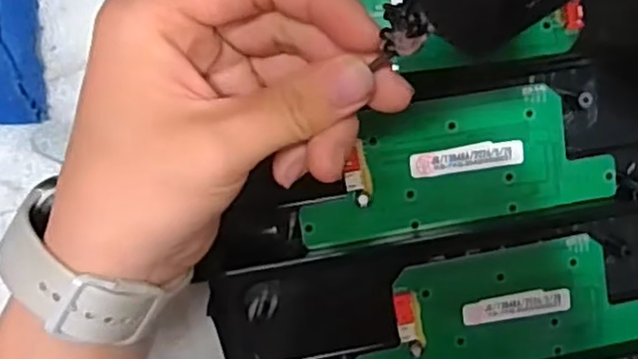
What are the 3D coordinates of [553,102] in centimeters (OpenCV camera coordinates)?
(10.1, -3.3, 28.1)

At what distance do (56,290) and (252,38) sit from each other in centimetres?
10.0

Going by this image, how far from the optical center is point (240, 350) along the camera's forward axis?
303mm

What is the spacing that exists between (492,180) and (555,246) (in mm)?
41

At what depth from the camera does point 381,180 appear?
0.944ft

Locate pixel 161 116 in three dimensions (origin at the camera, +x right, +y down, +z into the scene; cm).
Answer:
(-4.4, -1.8, 20.9)

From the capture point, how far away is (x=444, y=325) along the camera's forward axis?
0.964 feet

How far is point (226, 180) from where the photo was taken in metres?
0.213

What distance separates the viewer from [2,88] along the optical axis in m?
0.302

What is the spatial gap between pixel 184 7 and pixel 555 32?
16.0 centimetres

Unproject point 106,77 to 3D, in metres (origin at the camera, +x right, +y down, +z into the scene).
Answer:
(-0.061, -0.030, 0.218)

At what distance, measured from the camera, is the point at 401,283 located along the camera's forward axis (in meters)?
0.291

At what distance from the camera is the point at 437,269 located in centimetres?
29.0

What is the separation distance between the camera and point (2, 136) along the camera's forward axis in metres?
0.307

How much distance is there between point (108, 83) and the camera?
0.217m
